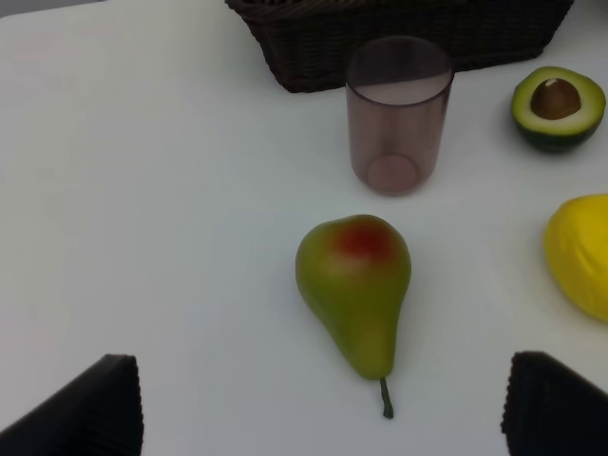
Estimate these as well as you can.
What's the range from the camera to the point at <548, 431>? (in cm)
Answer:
10.4 centimeters.
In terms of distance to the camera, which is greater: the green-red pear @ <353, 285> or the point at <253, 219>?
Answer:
The point at <253, 219>.
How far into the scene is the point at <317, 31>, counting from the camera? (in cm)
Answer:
44.2 centimeters.
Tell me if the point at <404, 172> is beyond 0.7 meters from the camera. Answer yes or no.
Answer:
No.
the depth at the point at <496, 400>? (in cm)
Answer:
34.3 centimeters.
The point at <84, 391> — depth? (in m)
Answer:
0.101 meters.
